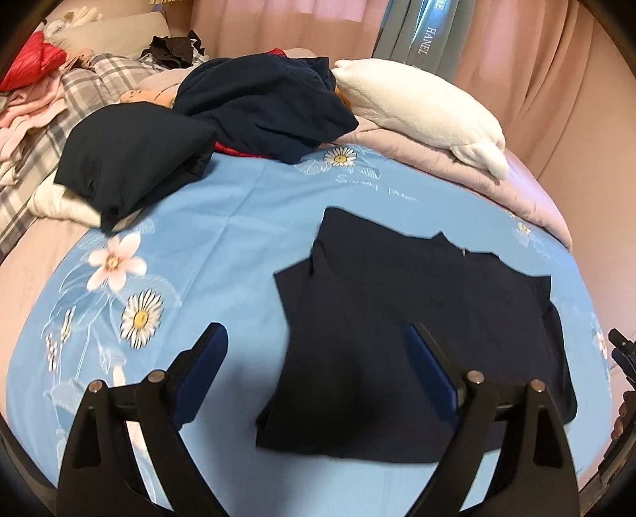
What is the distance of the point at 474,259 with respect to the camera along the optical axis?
36.5cm

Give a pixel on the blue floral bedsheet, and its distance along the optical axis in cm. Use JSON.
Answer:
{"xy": [223, 223], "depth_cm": 32.9}

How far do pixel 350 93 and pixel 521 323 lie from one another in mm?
634

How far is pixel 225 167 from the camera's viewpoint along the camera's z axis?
0.411 m

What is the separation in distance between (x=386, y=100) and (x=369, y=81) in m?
0.066

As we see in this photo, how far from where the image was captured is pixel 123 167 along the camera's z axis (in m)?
0.233

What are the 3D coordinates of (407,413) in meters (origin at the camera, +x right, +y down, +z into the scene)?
(0.088, 0.152, 0.196)

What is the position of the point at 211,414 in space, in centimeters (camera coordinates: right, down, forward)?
(-9.9, 14.1, 17.6)

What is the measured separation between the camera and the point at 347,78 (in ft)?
1.619

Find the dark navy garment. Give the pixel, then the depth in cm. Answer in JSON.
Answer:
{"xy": [384, 298], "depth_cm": 28.1}

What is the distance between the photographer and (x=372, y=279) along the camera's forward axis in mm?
296

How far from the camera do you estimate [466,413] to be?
0.171 ft

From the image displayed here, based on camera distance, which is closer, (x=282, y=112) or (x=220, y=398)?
(x=220, y=398)

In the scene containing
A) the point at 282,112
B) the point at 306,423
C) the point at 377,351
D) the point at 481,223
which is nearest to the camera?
the point at 306,423

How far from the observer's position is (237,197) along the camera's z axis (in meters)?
0.370

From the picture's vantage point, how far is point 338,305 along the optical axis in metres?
0.241

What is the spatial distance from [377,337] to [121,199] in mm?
356

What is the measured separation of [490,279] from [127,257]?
565 millimetres

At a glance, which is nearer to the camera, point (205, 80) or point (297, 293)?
point (297, 293)
